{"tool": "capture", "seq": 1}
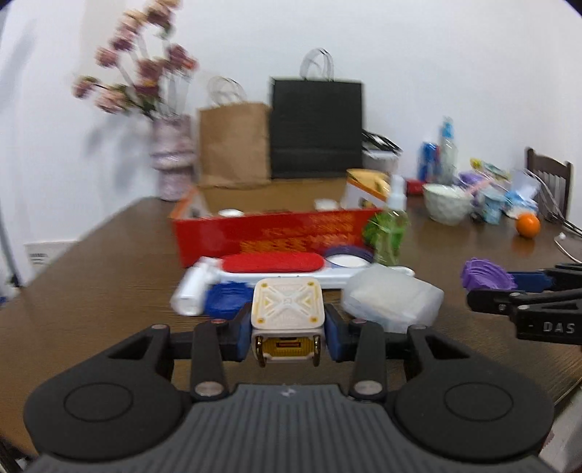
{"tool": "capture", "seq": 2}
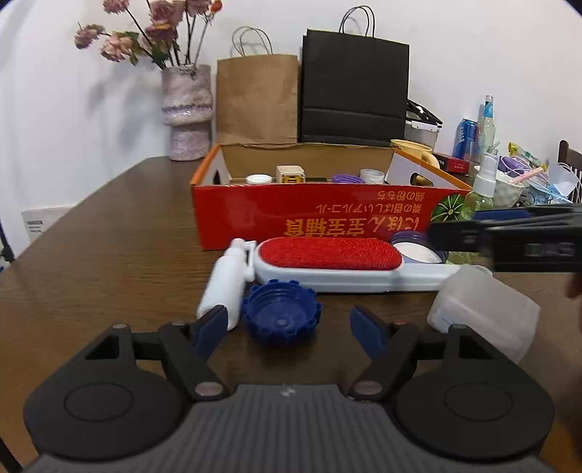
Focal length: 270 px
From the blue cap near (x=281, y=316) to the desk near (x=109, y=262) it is 0.205 m.
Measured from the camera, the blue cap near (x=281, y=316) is 0.178 m away.
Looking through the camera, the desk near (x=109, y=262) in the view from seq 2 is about 0.248 m away.
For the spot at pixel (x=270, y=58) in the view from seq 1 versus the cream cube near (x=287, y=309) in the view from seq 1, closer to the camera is the cream cube near (x=287, y=309) in the view from seq 1.
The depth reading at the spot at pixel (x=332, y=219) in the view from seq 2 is 0.270 m.
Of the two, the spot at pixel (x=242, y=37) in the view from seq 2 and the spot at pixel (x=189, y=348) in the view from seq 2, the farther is the spot at pixel (x=242, y=37) in the view from seq 2.
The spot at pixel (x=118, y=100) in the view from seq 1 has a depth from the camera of 0.518 m.
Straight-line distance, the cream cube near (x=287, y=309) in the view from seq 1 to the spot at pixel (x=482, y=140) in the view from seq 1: 1.080 m.
